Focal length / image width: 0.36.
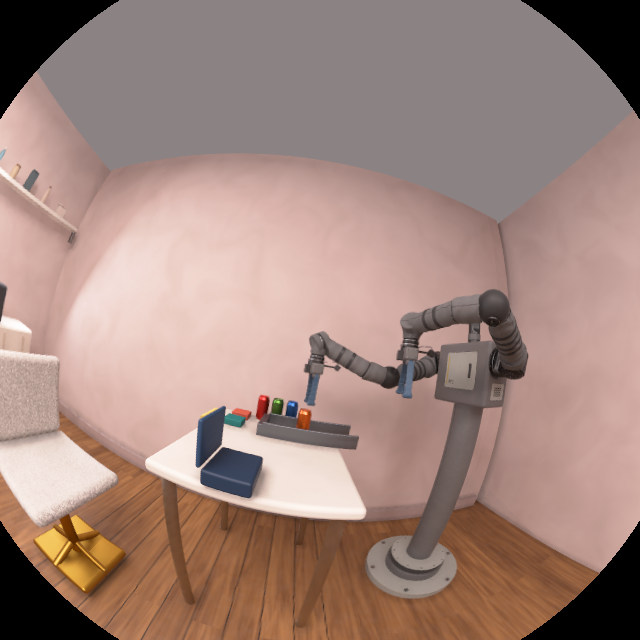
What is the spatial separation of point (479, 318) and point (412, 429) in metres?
1.136

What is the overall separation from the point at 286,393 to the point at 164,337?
3.041 feet

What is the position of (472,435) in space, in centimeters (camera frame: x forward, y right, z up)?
(74.5, 66.3, -50.2)

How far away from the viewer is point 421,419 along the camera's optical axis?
1.352m

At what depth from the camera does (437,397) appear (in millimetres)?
942

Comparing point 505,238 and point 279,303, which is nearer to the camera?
point 279,303

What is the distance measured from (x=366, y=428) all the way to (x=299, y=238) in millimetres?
1344

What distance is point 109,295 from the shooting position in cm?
131.6

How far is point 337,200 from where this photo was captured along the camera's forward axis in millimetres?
1588

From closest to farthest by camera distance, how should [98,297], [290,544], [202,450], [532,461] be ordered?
1. [202,450]
2. [290,544]
3. [532,461]
4. [98,297]

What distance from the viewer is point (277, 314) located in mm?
1402

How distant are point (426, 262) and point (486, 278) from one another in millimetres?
651

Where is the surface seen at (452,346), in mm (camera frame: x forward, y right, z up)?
(930, 616, -123)

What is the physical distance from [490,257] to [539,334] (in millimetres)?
835

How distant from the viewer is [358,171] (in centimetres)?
166.8

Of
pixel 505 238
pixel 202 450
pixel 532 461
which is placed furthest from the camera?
pixel 505 238

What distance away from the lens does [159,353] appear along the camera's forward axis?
4.234ft

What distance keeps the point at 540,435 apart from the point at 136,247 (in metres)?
3.502

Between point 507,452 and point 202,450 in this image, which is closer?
point 202,450

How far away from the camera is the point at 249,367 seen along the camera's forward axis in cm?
133.2

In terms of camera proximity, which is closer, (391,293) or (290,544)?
(290,544)

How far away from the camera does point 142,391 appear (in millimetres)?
1229

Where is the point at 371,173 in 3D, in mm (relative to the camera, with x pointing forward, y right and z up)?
(1676, 452, 1285)
